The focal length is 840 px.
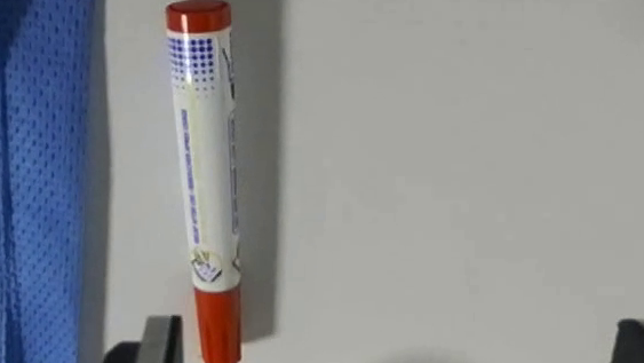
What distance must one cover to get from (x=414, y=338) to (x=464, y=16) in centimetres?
12.5

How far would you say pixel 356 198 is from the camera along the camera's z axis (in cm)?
29.8

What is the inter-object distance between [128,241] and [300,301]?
68 millimetres

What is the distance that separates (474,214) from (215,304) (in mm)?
98

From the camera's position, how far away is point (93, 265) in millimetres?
298

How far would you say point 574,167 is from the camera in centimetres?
30.3

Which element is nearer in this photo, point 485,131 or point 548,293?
point 485,131

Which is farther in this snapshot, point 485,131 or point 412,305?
point 412,305

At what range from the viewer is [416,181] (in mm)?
298

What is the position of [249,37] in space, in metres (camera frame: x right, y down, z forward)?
(-0.023, -0.045, 0.269)

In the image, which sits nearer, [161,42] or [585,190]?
[161,42]

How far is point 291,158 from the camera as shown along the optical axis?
28.9 centimetres

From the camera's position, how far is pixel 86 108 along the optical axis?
266mm

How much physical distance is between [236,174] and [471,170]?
83 mm

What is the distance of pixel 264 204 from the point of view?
295 mm

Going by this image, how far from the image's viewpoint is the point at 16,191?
0.902 ft

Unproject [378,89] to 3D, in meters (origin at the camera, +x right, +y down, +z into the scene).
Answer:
(0.018, -0.030, 0.282)
